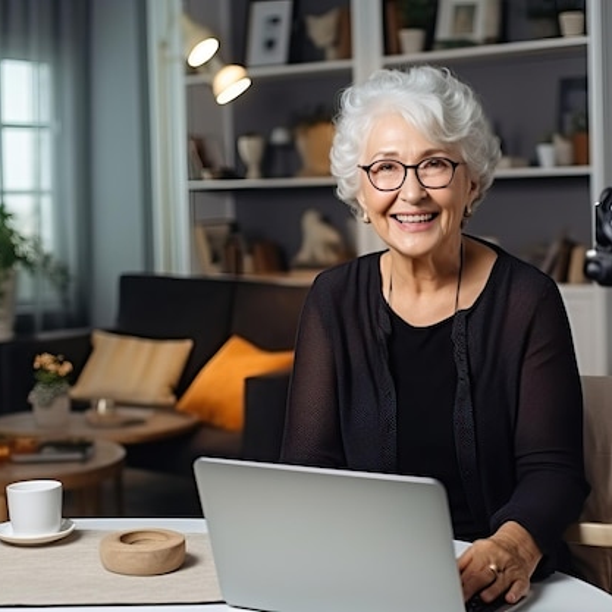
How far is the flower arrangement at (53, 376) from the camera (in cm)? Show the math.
Endpoints: (47, 352), (47, 405)
Actual span ≈ 15.4 cm
Span in the image = 405 - 352 = 53 px
Focal length ≈ 1330 px
Depth = focal length · actual span / span in the image = 1330 · 15.4 / 53 = 386.5 cm
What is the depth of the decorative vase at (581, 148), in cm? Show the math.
Endpoints: (579, 131), (581, 165)
Actual span ≈ 10.9 cm
Span in the image = √((581 - 579)² + (165 - 131)²) = 34 px
Depth = focal length · actual span / span in the image = 1330 · 10.9 / 34 = 426.4 cm
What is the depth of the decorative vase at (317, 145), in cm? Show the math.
Endpoints: (315, 122), (314, 176)
Actual span ≈ 20.3 cm
Span in the image = √((315 - 314)² + (176 - 122)²) = 54 px
Depth = focal length · actual span / span in the image = 1330 · 20.3 / 54 = 500.0 cm
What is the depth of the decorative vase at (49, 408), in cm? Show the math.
Endpoints: (49, 384), (49, 428)
Actual span ≈ 12.6 cm
Span in the image = 428 - 384 = 44 px
Depth = focal length · actual span / span in the image = 1330 · 12.6 / 44 = 380.9 cm
